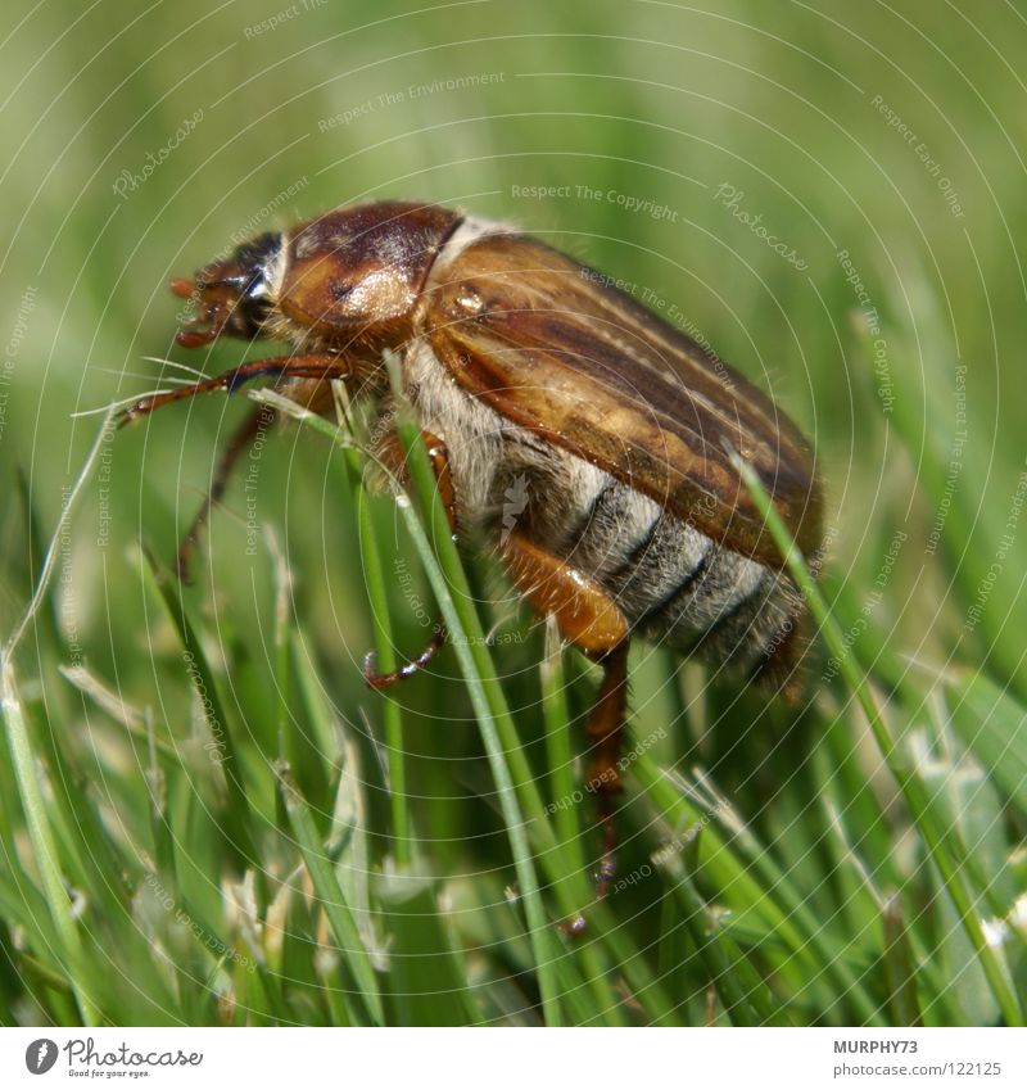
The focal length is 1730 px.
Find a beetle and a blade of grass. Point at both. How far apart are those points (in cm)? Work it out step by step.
Beetle: pixel (541, 432), depth: about 4.2 cm
Blade of grass: pixel (333, 900), depth: about 3.5 cm
Gap across the image: about 1.1 cm
Depth gap = 4.2 - 3.5 = 0.7 cm
Straight-line distance = sqrt(gap across the image^2 + depth gap^2) = sqrt(1.1^2 + 0.7^2) = 1.3 cm
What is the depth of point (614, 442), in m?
0.041
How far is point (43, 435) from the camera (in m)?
0.048
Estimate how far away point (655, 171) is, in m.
0.057
